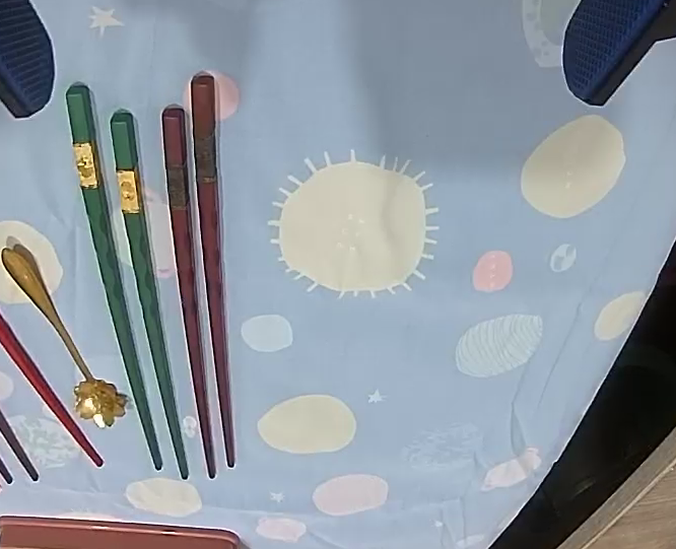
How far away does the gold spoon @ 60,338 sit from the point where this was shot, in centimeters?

27.4 centimeters

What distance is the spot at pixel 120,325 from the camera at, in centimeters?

26.8 centimeters

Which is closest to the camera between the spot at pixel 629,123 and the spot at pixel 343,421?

the spot at pixel 629,123

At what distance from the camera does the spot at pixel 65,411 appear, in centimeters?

30.9 centimeters

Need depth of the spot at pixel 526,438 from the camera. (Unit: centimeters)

37.5 centimeters

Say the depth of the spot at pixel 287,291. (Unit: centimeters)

26.8 centimeters

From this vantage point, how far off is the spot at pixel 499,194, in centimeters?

24.6 centimeters

